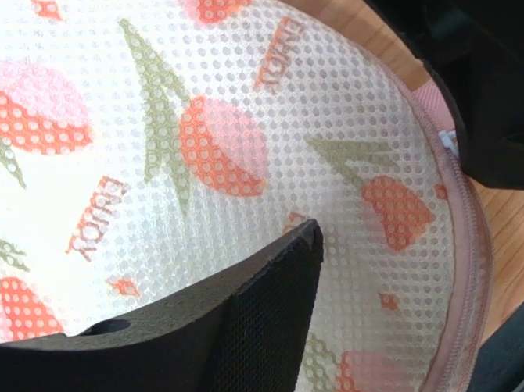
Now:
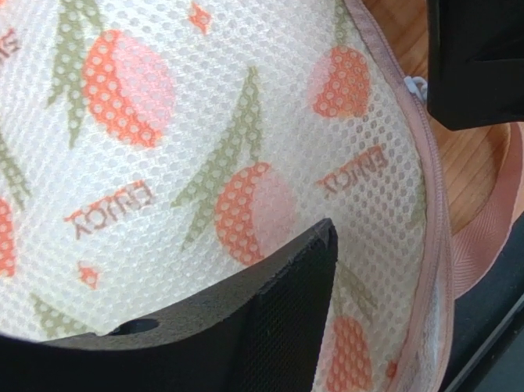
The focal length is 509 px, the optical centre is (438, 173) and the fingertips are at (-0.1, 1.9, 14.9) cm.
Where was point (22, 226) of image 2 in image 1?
[38, 285]
